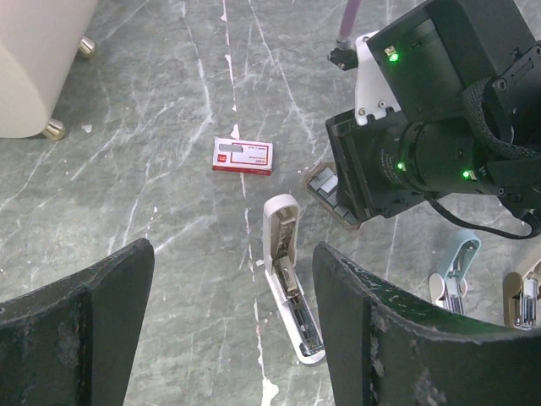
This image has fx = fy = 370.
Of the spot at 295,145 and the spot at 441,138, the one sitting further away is the spot at 295,145.
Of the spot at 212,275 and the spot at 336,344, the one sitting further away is the spot at 212,275.
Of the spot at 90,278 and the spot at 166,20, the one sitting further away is the spot at 166,20.
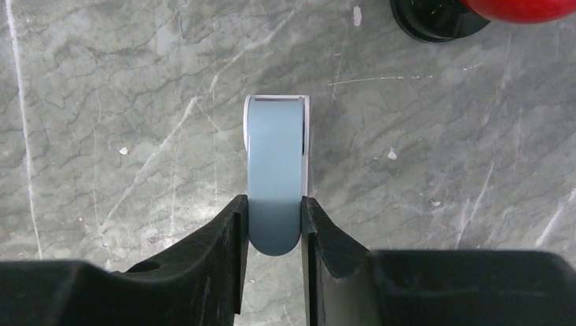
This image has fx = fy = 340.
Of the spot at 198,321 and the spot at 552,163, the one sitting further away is the spot at 552,163.
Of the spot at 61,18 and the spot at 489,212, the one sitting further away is the spot at 489,212.
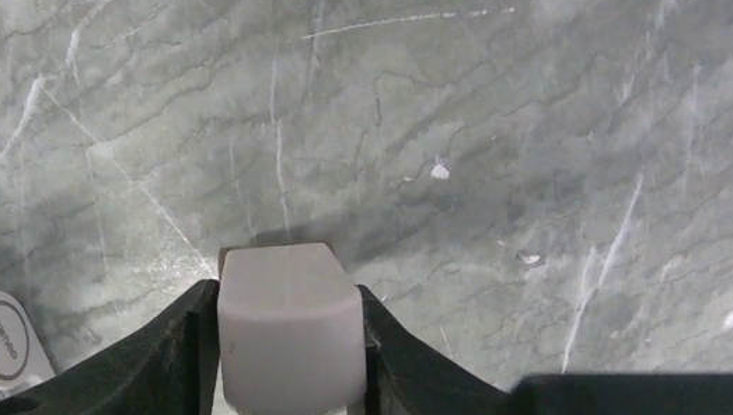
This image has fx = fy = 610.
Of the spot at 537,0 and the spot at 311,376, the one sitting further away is the spot at 537,0.
